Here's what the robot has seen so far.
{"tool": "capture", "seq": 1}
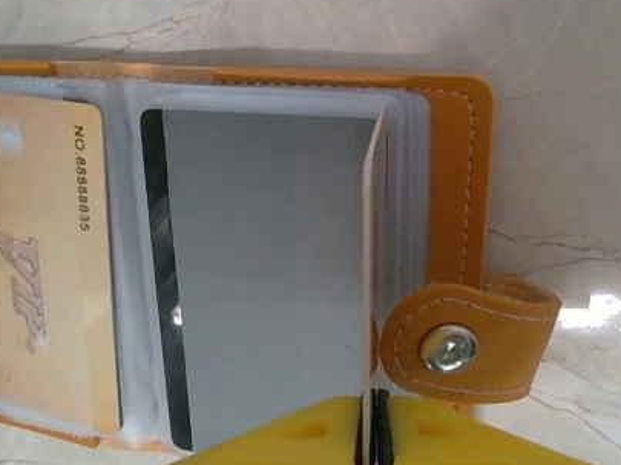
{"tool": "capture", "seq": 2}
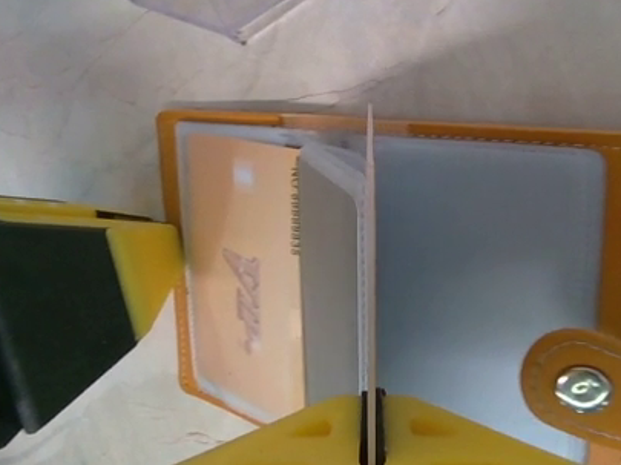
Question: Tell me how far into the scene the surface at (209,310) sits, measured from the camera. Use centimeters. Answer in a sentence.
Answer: It's 20.9 cm away.

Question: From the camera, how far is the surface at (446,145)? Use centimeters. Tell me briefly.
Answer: Looks like 13.8 cm.

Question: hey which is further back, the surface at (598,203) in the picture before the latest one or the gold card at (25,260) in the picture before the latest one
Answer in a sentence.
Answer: The farther one is the gold card at (25,260) in the picture before the latest one.

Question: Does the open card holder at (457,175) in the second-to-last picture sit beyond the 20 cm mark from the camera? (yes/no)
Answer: No.

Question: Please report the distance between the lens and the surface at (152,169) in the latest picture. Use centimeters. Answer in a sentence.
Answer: That's 22.4 cm.

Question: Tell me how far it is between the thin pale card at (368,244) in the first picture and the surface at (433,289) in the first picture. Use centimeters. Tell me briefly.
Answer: Best guess: 1.6 cm.

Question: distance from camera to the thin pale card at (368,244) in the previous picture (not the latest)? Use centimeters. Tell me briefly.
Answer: Roughly 11.7 cm.

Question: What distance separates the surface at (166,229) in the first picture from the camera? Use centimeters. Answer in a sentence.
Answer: The camera is 14.1 cm from the surface at (166,229) in the first picture.

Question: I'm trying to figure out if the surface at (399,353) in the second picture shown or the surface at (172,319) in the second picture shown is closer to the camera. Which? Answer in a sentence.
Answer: The surface at (399,353) in the second picture shown is closest.

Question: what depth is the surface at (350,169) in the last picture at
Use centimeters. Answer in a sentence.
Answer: I'd say 13.9 cm.

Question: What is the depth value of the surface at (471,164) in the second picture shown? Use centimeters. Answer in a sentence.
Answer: I'd estimate 13.5 cm.

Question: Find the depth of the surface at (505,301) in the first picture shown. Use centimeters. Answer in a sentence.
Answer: I'd say 10.8 cm.

